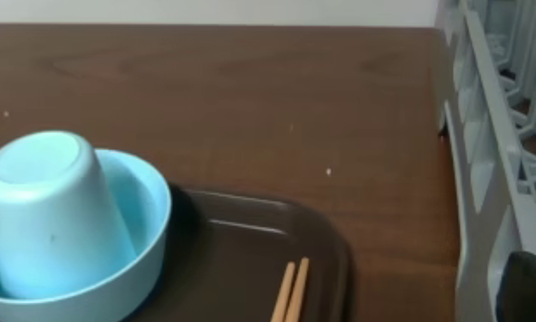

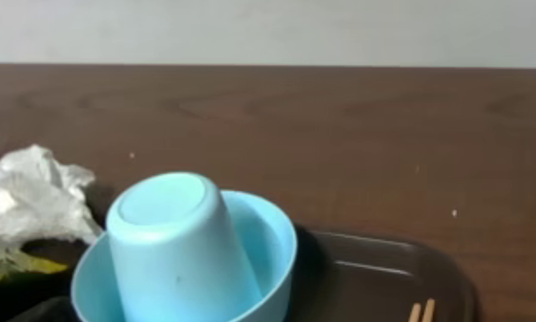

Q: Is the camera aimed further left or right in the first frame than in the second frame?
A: Right
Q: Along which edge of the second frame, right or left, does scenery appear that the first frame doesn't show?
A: Left
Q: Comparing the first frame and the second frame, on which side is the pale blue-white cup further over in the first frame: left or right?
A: Left
